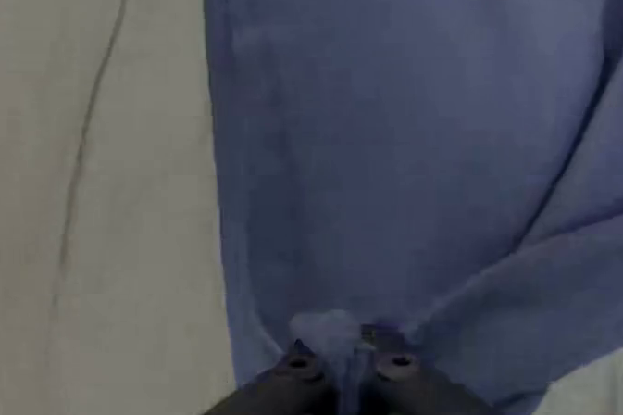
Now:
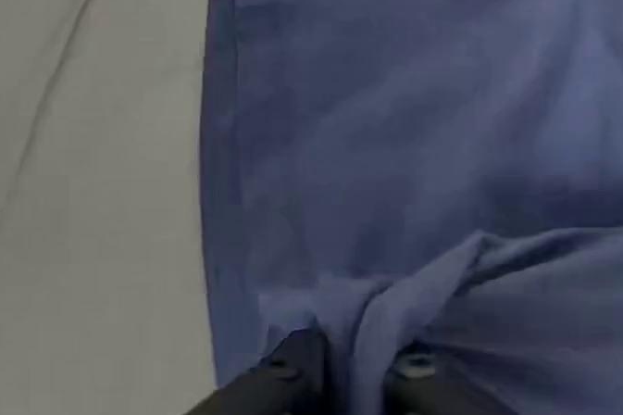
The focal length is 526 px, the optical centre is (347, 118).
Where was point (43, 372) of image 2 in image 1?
out of view
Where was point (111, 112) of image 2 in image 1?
[131, 196]
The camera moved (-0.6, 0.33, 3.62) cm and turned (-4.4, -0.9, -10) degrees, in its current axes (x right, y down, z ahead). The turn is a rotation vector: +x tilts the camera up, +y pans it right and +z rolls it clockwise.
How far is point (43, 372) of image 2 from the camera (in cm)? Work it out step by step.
Match in image 1: out of view, so can't triangulate
Estimated depth ≈ 14.5 cm
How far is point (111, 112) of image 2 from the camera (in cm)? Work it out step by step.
Match in image 1: (131, 196)
Lens distortion: too large to triangulate
Estimated depth ≈ 19.4 cm
